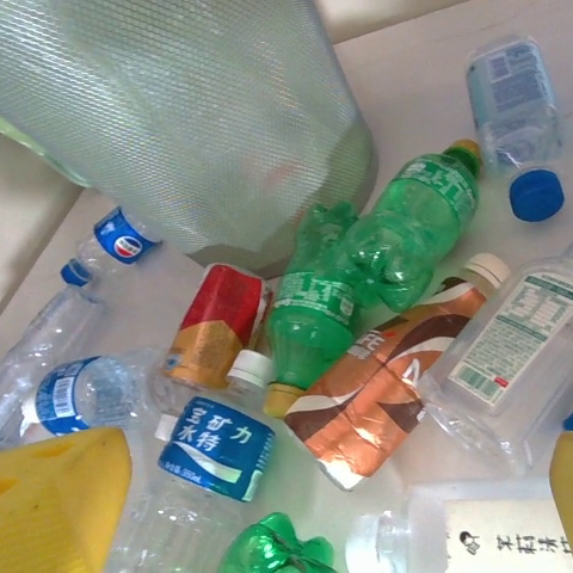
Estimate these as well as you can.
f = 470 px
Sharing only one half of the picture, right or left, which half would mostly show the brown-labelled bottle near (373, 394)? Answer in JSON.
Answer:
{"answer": "right"}
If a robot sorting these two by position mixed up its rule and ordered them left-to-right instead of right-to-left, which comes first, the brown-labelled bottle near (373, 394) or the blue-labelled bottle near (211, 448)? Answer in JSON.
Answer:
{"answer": "the blue-labelled bottle"}
